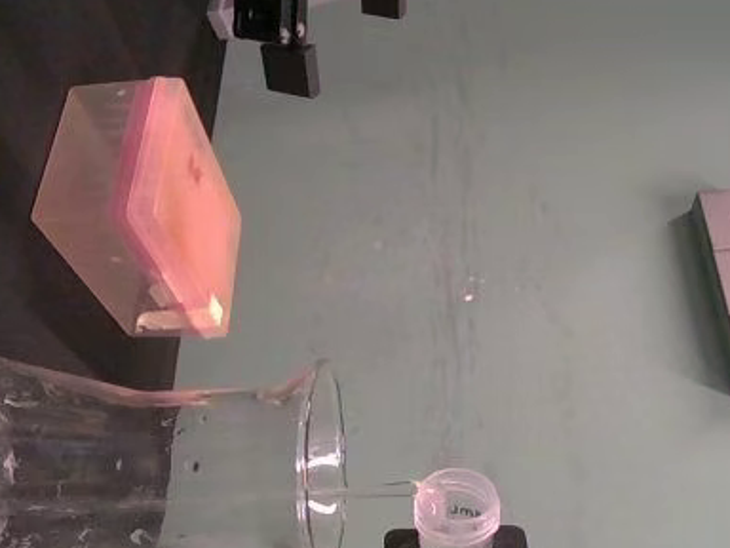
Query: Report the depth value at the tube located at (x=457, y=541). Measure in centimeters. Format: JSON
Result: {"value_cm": 14.2}
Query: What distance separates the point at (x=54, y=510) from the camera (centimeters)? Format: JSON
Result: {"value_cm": 15.2}
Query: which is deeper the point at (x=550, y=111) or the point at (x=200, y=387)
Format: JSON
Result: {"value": "point at (x=550, y=111)"}
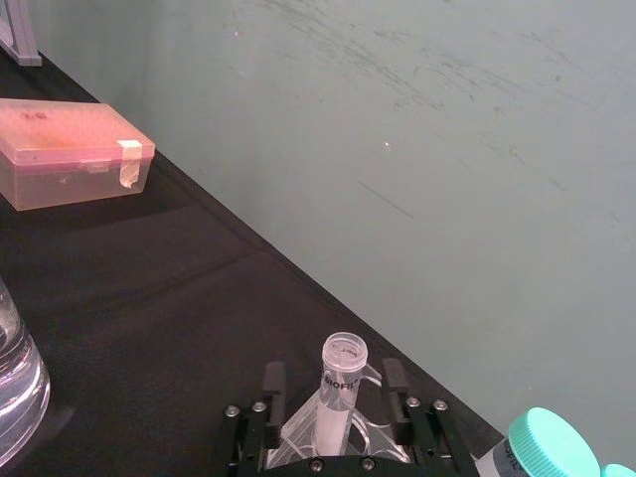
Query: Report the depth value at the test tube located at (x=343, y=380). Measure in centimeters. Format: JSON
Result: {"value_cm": 16.4}
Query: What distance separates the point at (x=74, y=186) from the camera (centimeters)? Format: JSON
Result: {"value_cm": 32.3}
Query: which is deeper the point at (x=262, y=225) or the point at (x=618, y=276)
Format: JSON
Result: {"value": "point at (x=262, y=225)"}
